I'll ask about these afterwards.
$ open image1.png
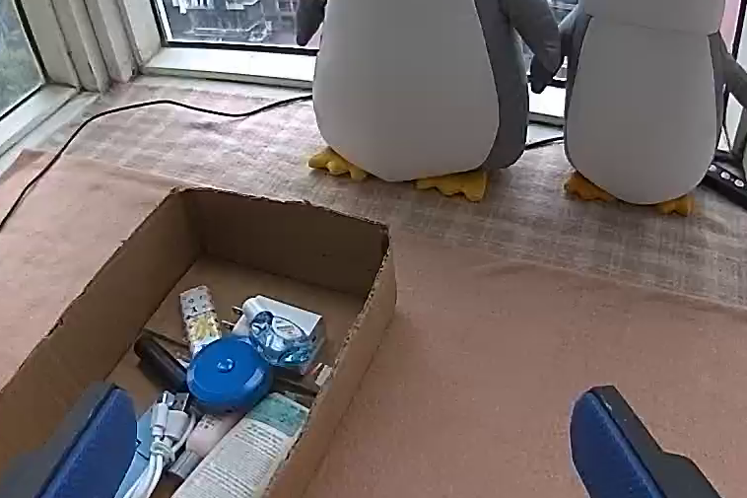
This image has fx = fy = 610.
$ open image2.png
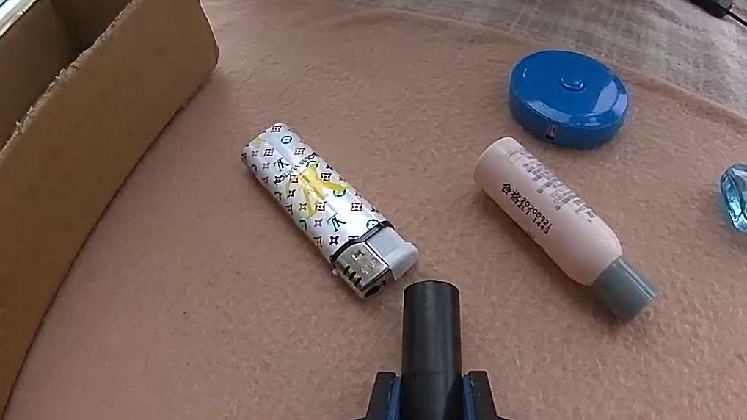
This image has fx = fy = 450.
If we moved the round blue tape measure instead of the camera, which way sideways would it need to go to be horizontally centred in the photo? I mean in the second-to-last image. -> right
